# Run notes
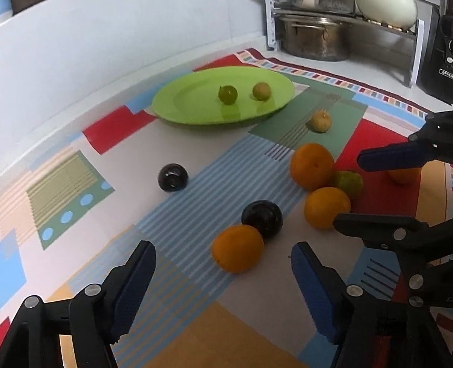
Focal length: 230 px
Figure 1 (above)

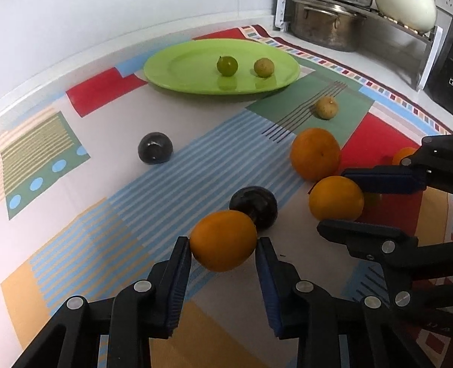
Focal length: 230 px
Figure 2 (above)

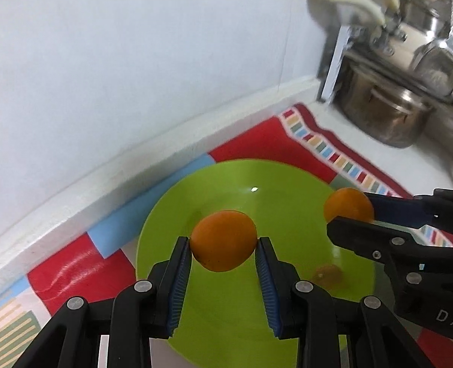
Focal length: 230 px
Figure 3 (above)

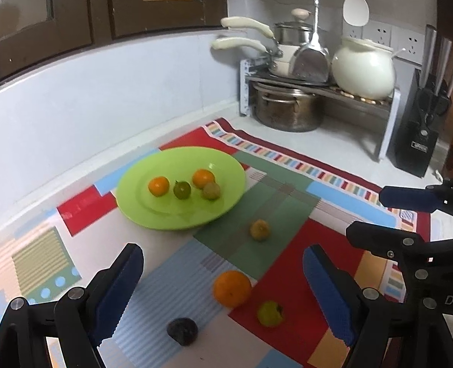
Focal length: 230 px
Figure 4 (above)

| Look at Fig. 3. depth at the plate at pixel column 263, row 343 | 15cm |
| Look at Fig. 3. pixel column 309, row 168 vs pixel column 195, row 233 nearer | Pixel column 195, row 233 |
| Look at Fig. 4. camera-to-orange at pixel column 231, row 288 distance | 21cm |
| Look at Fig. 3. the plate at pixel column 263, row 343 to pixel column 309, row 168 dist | 22cm |
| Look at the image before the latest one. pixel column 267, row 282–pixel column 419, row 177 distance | 38cm |
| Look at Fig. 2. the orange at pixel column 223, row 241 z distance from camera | 11cm |
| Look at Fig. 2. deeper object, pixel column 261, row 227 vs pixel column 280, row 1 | Pixel column 280, row 1 |
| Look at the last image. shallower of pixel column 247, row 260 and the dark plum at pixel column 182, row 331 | The dark plum at pixel column 182, row 331 |
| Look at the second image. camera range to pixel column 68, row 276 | 12cm |
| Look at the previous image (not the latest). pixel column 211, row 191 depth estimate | 24cm |
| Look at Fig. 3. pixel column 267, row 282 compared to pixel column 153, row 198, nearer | Pixel column 267, row 282 |
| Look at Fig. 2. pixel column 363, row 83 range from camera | 32cm |
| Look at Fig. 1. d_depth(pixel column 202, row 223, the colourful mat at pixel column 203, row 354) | 7cm |
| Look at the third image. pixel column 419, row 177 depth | 30cm |
